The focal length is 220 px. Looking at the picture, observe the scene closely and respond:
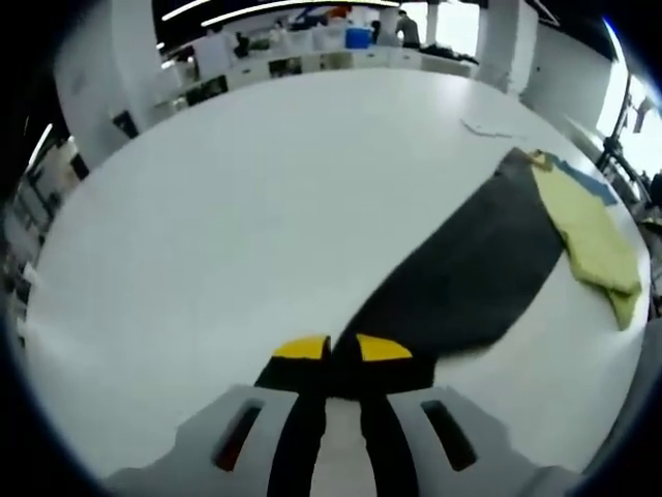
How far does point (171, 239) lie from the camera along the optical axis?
201 millimetres

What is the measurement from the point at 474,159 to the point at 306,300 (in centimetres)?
30.1

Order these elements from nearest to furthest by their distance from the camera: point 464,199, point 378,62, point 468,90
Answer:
point 464,199
point 468,90
point 378,62

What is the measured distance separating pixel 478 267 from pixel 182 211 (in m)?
0.336

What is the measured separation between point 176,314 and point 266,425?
162 millimetres

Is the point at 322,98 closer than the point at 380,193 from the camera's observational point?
No

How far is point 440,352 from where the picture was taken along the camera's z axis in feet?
0.414

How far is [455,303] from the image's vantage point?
0.481ft

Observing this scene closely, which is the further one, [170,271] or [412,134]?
[412,134]

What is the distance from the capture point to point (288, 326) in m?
0.146

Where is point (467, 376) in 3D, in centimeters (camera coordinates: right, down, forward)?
(9.0, 9.3, 11.4)

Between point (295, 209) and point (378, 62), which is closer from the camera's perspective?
point (295, 209)

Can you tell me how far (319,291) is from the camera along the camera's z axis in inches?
6.37

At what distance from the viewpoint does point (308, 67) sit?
3132 mm

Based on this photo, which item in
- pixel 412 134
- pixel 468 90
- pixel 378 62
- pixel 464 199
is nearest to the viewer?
pixel 464 199

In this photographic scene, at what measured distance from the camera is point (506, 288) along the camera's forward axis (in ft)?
0.489

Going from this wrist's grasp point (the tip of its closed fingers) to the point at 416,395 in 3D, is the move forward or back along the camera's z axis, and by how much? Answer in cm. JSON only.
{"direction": "back", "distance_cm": 6.5}

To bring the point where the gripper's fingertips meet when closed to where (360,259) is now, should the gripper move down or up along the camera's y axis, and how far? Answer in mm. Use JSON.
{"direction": "up", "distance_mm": 38}

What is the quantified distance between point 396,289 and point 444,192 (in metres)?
0.136

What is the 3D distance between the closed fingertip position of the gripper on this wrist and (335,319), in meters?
0.024

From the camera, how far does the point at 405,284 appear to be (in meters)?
0.158

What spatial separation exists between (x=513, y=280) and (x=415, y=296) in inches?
4.08

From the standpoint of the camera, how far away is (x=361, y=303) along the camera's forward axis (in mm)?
154

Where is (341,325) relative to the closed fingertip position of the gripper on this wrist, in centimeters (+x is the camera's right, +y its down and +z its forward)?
(0.4, 0.6, 2.1)

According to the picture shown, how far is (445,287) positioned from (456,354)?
0.054m

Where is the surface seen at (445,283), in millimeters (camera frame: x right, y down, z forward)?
(83, 31, 157)

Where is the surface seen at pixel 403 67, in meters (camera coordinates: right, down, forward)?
(0.667, -1.819, 1.660)
